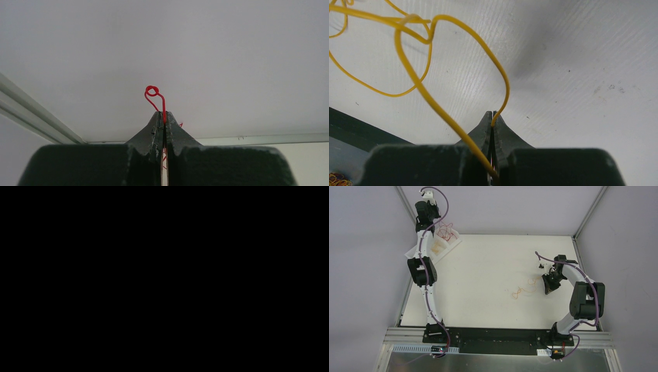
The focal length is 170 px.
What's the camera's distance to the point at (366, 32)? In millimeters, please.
165 mm

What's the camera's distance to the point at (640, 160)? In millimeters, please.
193 mm

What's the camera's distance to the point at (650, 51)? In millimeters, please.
119 mm

